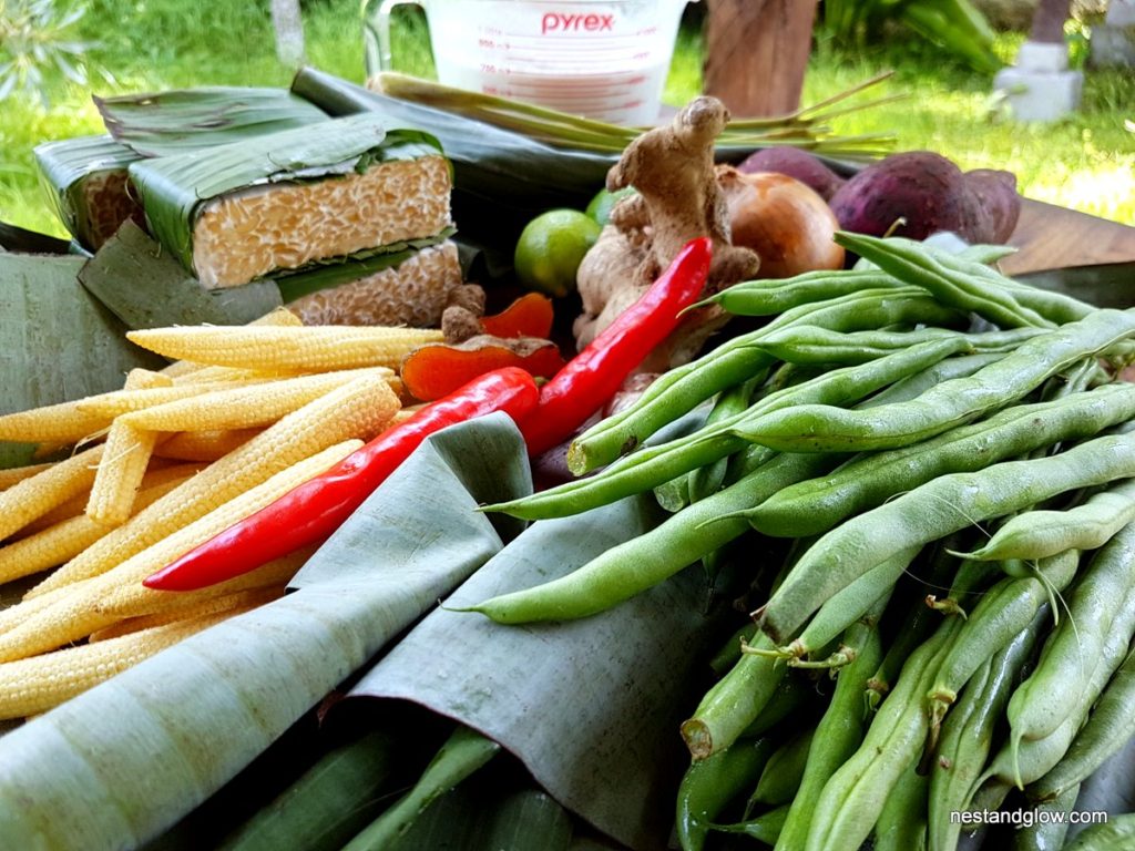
(1) need distance the green lime at (554,249) to the yellow baby corn cob at (239,472)
Give it in cm. Answer in JSON.
Solution: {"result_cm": 16.2}
(2) need distance the green bean at (719,438) to the red chili pepper at (340,485)
Give it in cm. Answer in JSON.
Solution: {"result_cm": 9.6}
(3) need distance the surface at (77,182) to the surface at (265,224)
Give it in cm. Answer in JSON.
Solution: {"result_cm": 6.9}
(4) need distance the surface at (706,269) to the surface at (617,683)
Give it in cm. Answer in JSON.
Solution: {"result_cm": 16.7}
(5) I'd like the distance from the camera to the yellow baby corn cob at (239,472). Give it in cm. Answer in JSON.
Solution: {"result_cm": 38.1}
